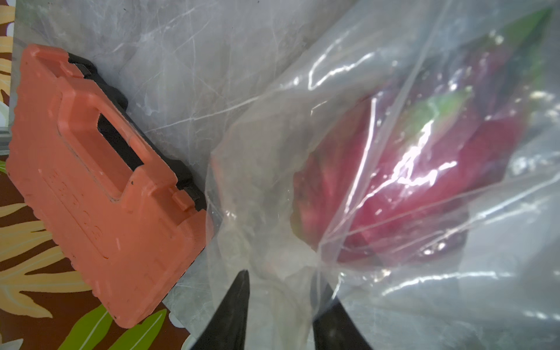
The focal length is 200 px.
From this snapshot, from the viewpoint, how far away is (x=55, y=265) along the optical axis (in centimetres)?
29.9

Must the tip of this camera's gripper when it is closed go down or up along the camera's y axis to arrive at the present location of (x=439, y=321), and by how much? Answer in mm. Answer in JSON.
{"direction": "down", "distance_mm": 67}

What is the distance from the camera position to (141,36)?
8.56 inches

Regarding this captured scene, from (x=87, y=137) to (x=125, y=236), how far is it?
0.109 metres

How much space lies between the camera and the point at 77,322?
26.7cm

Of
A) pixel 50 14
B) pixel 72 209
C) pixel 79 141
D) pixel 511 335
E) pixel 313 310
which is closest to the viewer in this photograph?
pixel 313 310

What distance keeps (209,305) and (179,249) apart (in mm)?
129

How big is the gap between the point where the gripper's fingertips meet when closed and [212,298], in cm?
20.8

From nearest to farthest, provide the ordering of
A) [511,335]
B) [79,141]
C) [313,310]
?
[313,310] → [511,335] → [79,141]

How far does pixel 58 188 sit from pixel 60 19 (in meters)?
0.210

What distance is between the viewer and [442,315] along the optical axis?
0.536 ft

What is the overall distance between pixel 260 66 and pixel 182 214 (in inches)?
5.77

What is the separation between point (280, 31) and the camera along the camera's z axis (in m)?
0.167

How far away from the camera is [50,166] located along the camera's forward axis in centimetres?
22.3

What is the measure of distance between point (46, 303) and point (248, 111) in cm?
36.8

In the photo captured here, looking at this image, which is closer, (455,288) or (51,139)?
(455,288)

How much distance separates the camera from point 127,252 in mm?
203

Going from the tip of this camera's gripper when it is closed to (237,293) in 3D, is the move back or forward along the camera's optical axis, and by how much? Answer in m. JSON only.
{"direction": "back", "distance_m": 0.017}

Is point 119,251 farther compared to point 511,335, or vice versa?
point 119,251

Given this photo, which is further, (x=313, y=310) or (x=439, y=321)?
(x=439, y=321)

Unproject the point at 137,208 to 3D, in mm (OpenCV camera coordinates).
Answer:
(-132, 31, 183)

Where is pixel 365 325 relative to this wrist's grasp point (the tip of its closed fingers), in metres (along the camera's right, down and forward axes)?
(0.083, 0.087, 0.094)

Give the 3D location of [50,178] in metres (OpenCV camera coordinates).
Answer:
(-0.267, 0.006, 0.228)

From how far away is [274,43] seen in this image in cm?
17.1

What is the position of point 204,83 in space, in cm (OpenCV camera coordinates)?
(-7.7, -8.6, 20.1)

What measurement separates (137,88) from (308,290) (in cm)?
27.5

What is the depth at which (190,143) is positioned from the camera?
22.1 centimetres
